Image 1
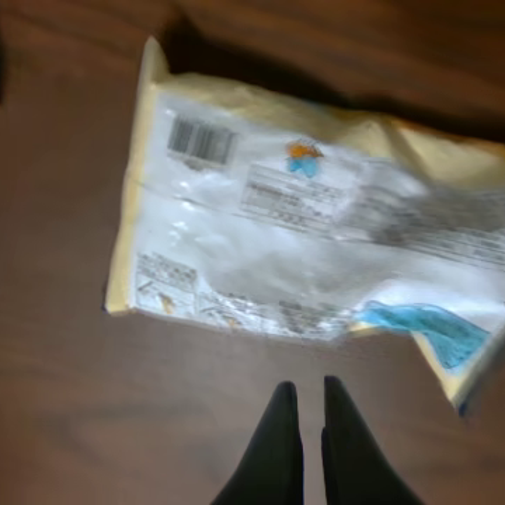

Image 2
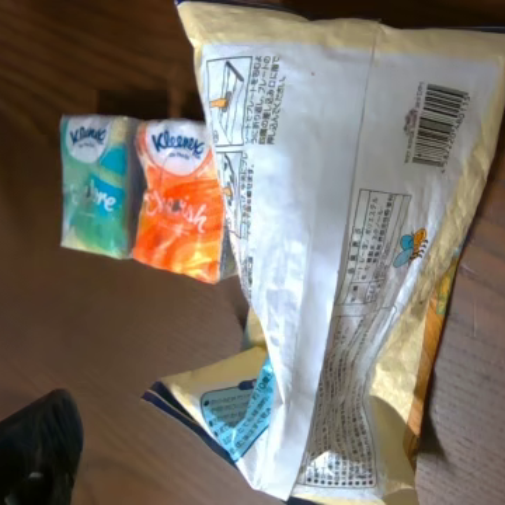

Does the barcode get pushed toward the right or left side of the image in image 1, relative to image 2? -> left
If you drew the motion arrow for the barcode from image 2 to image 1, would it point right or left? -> left
